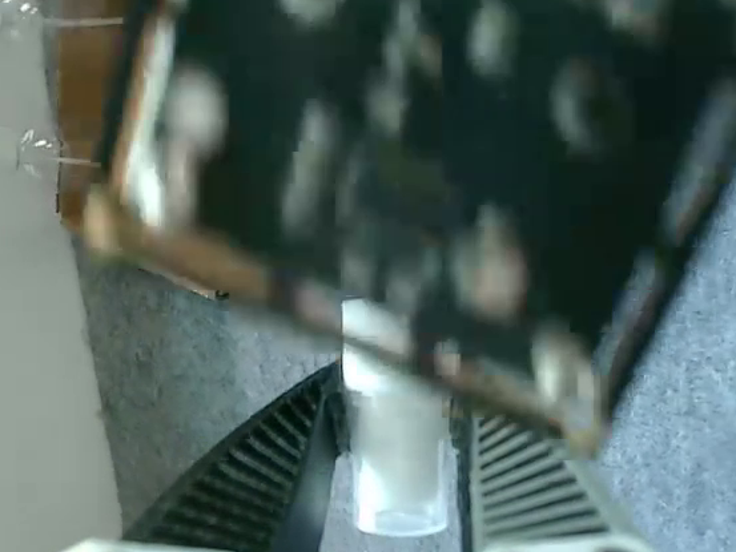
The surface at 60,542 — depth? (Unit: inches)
About 18.2 in
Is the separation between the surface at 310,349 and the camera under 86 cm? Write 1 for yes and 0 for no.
1
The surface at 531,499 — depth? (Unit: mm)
About 89 mm
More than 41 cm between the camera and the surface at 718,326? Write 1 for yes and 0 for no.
0
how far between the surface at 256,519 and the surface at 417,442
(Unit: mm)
About 42 mm
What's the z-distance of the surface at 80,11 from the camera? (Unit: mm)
About 350 mm
